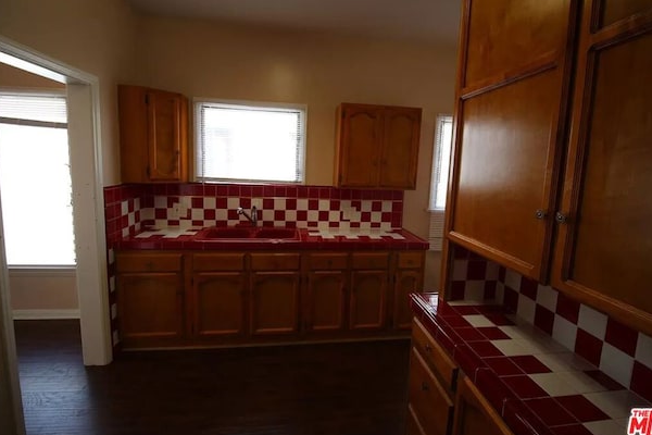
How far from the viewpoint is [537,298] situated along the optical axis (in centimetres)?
137

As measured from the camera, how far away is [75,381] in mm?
2228

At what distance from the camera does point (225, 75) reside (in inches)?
113

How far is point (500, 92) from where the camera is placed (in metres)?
1.16

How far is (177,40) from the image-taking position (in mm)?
2782

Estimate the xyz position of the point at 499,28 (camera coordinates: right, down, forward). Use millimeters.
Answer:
(626, -681, 1162)

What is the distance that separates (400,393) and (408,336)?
2.46ft

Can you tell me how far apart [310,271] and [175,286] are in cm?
104

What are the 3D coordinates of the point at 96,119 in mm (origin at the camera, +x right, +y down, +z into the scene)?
(-1512, -649, 2182)

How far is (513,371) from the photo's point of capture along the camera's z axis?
105 centimetres

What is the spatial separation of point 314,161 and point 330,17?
46.2 inches

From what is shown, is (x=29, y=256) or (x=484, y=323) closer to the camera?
(x=484, y=323)

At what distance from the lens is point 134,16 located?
8.78ft

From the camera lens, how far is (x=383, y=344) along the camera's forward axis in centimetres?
281

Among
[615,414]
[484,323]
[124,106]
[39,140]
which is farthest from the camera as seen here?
[39,140]

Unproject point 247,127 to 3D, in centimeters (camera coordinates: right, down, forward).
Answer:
(-71, -81, 297)

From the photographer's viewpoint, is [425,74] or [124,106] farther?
[425,74]

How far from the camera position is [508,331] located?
1320 mm

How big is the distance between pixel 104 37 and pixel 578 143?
2.82m

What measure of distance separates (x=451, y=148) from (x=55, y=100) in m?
3.28

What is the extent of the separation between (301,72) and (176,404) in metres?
2.69

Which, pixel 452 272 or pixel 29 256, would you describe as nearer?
pixel 452 272

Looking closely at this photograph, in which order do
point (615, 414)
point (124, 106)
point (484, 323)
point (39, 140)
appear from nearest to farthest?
point (615, 414), point (484, 323), point (124, 106), point (39, 140)
